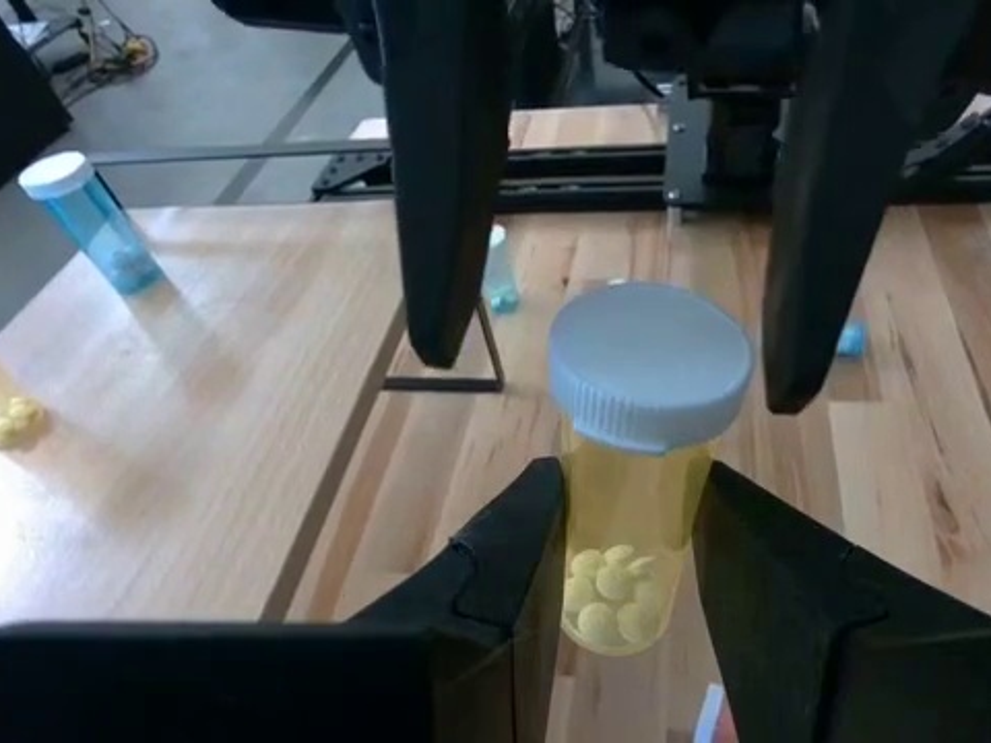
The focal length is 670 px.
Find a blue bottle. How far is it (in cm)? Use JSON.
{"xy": [62, 184], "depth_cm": 27.9}
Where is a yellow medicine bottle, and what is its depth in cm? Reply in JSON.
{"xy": [649, 349], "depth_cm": 9.1}
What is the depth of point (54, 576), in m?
0.213
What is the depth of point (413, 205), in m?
0.097
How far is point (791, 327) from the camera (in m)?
0.094
